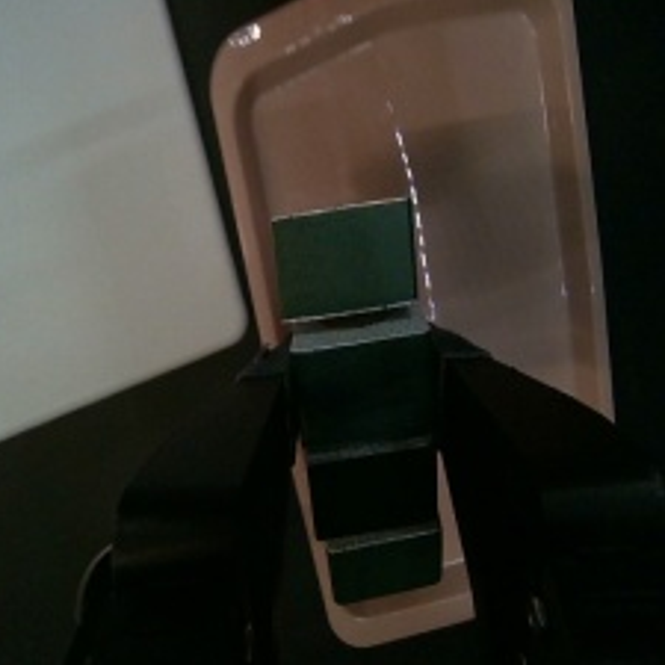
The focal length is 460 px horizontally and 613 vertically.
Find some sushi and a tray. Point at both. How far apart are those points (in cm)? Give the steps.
Sushi: pixel (353, 267), depth: about 11.7 cm
Tray: pixel (512, 128), depth: about 20.3 cm
Gap across the image: about 8.9 cm
Depth gap = 20.3 - 11.7 = 8.6 cm
Distance = sqrt(gap across the image^2 + depth gap^2) = sqrt(8.9^2 + 8.6^2) = 12.4 cm
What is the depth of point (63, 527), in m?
0.208
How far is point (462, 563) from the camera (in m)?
0.232
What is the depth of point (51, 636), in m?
0.216
